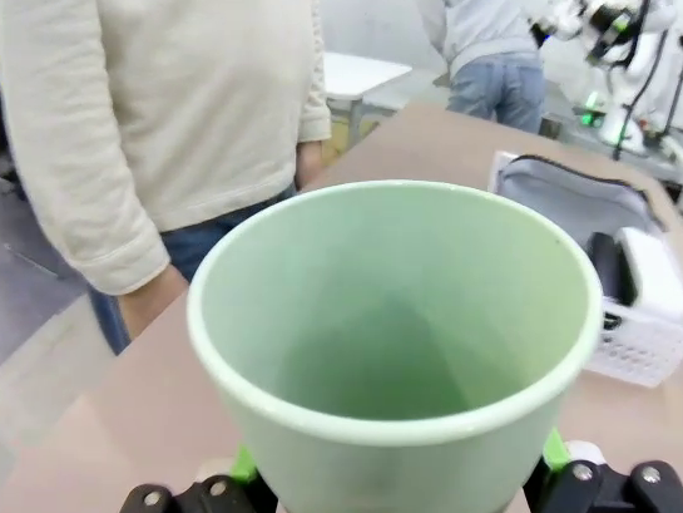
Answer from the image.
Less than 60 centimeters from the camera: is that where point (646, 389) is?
yes
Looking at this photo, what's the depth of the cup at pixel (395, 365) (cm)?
14.0 centimeters
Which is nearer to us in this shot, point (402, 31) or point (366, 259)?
point (366, 259)
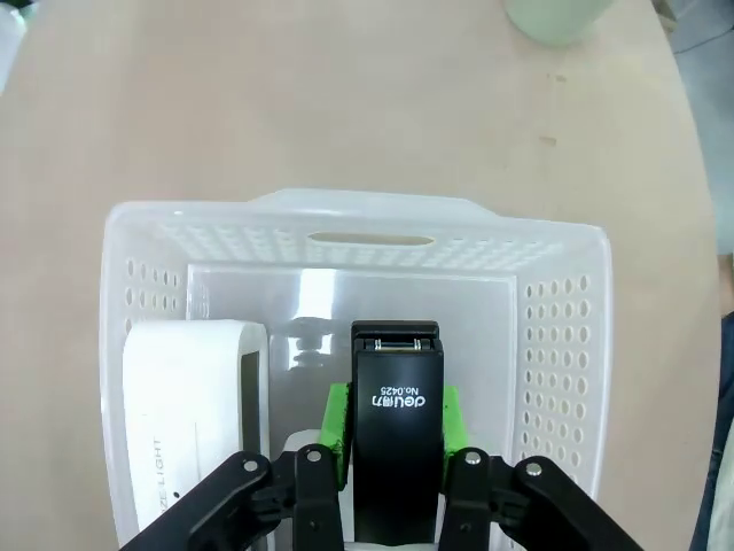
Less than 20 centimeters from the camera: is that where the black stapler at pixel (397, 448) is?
yes
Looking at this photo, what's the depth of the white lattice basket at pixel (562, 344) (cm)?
18.7 centimeters
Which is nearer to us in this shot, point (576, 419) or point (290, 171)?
point (576, 419)
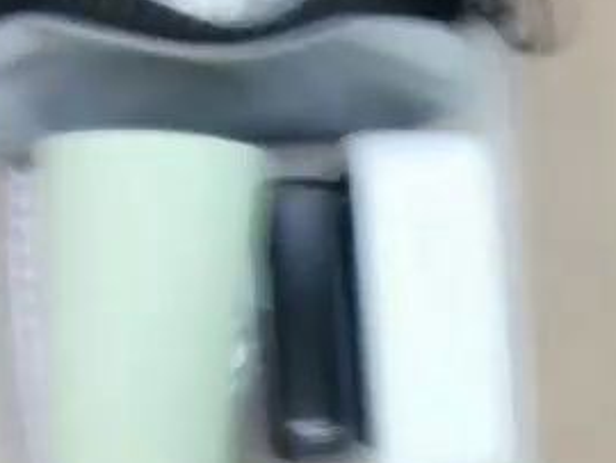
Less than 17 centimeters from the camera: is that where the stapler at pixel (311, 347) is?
no
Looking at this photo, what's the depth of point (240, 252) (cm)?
30.7 centimeters
